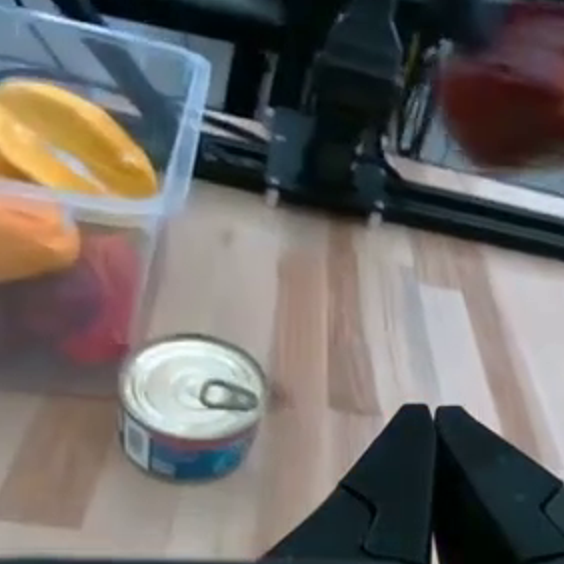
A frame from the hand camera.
The can @ column 193, row 409 is approximately 7.9 centimeters in width.
The z-distance from the camera to the can @ column 193, row 409 is 36.6 centimeters.
